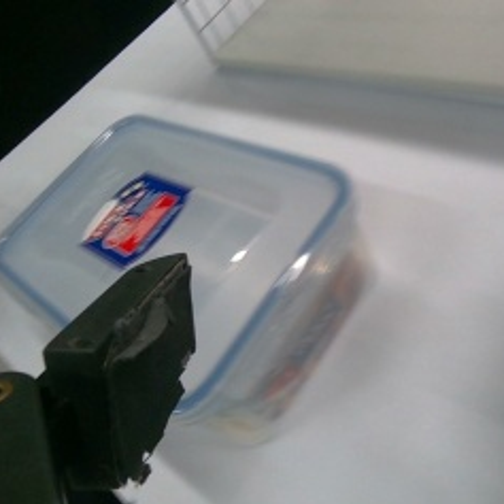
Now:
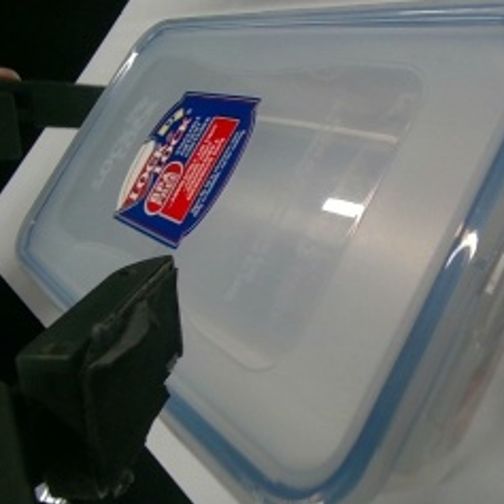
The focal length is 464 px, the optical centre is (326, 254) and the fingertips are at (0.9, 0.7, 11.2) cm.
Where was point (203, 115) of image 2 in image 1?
[155, 189]
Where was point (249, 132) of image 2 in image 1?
[184, 206]
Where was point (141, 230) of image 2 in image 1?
[98, 257]
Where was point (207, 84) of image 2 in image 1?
[161, 169]
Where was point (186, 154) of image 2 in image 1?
[139, 212]
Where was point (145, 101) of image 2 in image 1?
[114, 170]
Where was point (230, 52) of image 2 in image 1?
[179, 150]
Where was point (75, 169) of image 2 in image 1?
[49, 206]
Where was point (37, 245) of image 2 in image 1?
[10, 257]
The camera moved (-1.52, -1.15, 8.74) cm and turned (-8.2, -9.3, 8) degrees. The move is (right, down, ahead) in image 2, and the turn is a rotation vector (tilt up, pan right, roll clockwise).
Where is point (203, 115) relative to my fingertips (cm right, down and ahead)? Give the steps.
Match in image 1: (155, 189)
Lens distortion: small
Corrected for the turn = (155, 189) rotated by (8.2, 9.3, -8) degrees = (221, 143)
Disparity in y = 143 - 115 = 28 px
Pixels from centre = 143 - 254 = -111 px
Depth = (focal length · move down - pixels from centre · move ahead) / disparity = (464 · (-1.15) - (-111) · 8.74) / 28 = (-533.6 - (-970.14)) / 28 = 436.54 / 28 = 15.6 cm
Right of the camera = (x - centre x) · depth / focal length = (203 - 326) · 15.6 / 464 = -4.1 cm
Down from the camera = (y - centre y) · depth / focal length = (115 - 254) · 15.6 / 464 = -4.7 cm
Offset = (right, down, depth) - fingertips = (-4.1, -4.7, 15.6) - (0.9, 0.7, 11.2) = (-5.0, -5.4, 4.4) cm
Between the fingers? no
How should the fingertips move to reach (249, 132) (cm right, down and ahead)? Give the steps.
Match in image 1: (184, 206)
Lens distortion: small
Corrected for the turn = (184, 206) rotated by (8.2, 9.3, -8) degrees = (251, 156)
Disparity in y = 156 - 132 = 24 px
Pixels from centre = 156 - 254 = -98 px
Depth = (focal length · move down - pixels from centre · move ahead) / disparity = (464 · (-1.15) - (-98) · 8.74) / 24 = (-533.6 - (-856.52)) / 24 = 322.92 / 24 = 13.5 cm
Right of the camera = (x - centre x) · depth / focal length = (249 - 326) · 13.5 / 464 = -2.2 cm
Down from the camera = (y - centre y) · depth / focal length = (132 - 254) · 13.5 / 464 = -3.5 cm
Offset = (right, down, depth) - fingertips = (-2.2, -3.5, 13.5) - (0.9, 0.7, 11.2) = (-3.1, -4.2, 2.3) cm
Between the fingers? no
